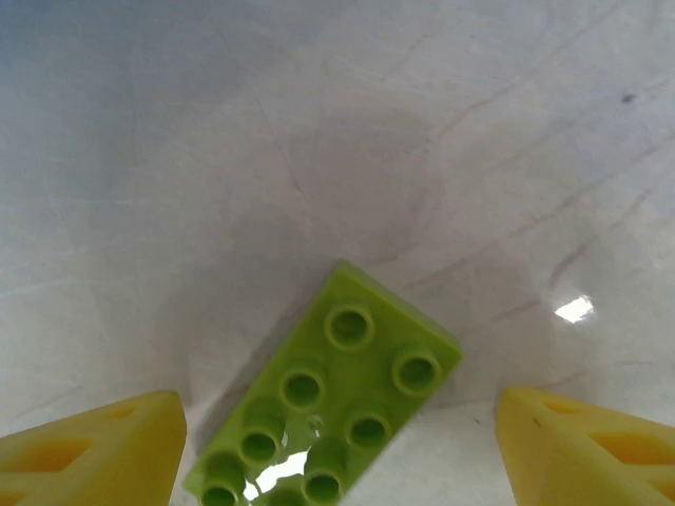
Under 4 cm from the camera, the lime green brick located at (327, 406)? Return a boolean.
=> False
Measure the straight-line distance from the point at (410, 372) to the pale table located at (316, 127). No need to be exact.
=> Around 5 cm
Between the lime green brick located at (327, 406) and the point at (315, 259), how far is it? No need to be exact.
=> Around 3 cm
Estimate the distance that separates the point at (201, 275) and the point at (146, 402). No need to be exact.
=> Around 3 cm
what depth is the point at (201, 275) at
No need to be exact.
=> Around 9 cm
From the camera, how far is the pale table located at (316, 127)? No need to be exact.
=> Around 8 cm
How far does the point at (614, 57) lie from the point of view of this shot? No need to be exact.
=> Around 8 cm
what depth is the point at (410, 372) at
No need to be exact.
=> Around 8 cm
